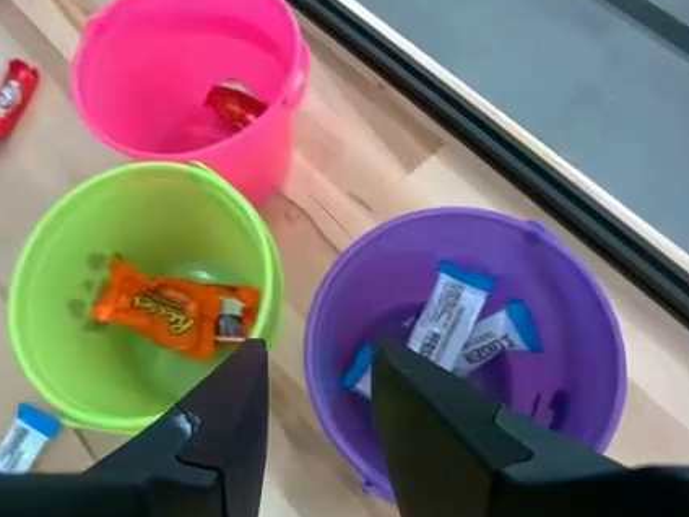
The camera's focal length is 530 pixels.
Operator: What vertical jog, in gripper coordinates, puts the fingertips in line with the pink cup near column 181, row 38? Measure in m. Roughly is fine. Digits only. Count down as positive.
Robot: -0.08
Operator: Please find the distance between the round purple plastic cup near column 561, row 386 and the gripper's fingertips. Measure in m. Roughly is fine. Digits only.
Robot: 0.23
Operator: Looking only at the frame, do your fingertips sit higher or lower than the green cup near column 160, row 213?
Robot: lower
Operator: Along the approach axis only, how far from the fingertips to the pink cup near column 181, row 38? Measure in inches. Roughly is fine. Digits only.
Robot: 13
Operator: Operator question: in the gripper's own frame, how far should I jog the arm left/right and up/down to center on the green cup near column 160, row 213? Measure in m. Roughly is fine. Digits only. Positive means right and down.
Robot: [-0.09, 0.03]
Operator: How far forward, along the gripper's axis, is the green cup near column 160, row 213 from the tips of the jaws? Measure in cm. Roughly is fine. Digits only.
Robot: 24
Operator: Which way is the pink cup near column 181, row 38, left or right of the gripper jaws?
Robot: left
